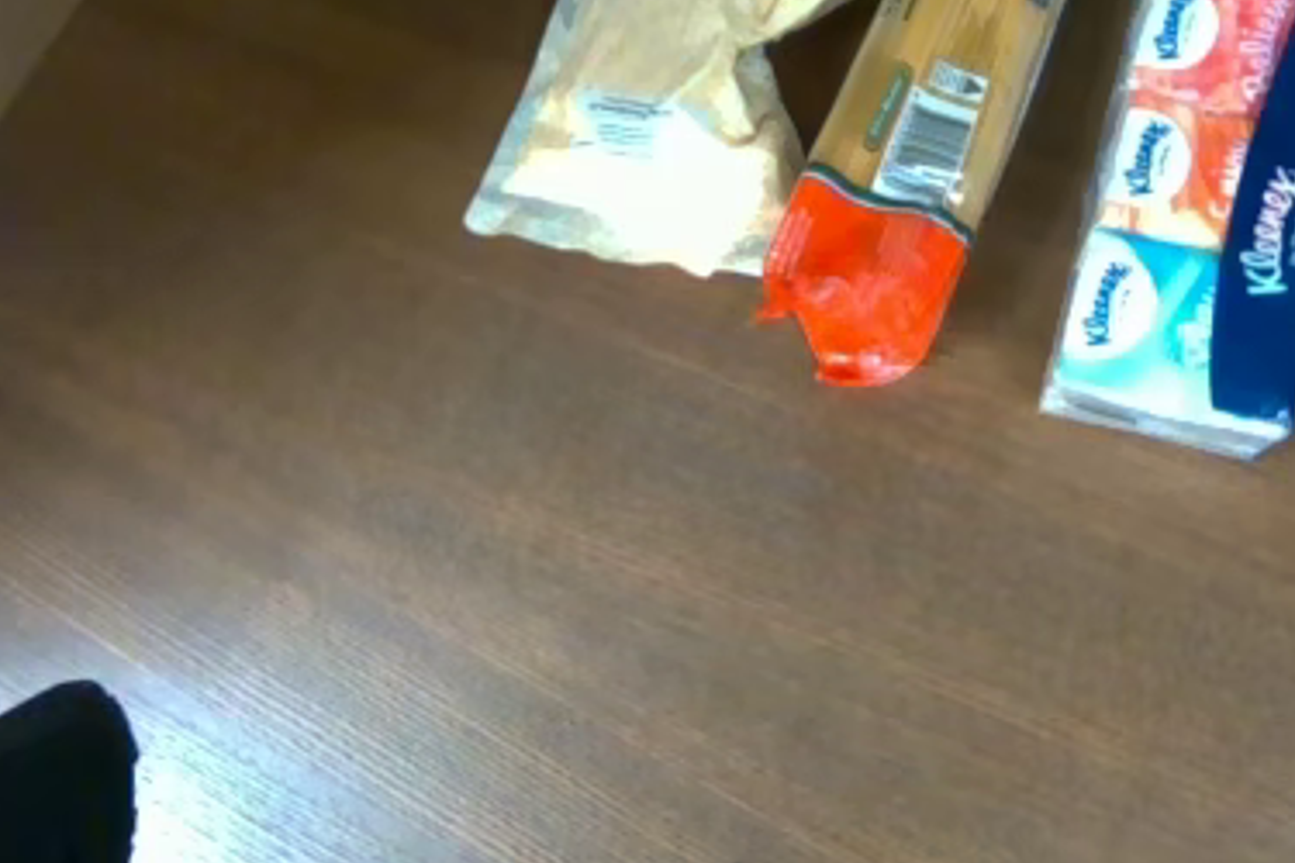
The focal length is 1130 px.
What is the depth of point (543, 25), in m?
0.493
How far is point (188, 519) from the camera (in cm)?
44.1
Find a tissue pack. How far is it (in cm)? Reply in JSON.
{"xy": [1227, 88], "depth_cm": 37.5}
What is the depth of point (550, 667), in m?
0.400
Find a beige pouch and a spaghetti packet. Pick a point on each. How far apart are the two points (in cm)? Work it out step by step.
Beige pouch: pixel (671, 36), depth ≈ 44.0 cm
Spaghetti packet: pixel (947, 53), depth ≈ 40.5 cm
Offset in the image plane ≈ 10.5 cm
Depth offset = 44.0 − 40.5 = 3.5 cm
Total distance = √(offset in the image plane² + depth offset²) = √(10.5² + 3.5²) = 11.1 cm
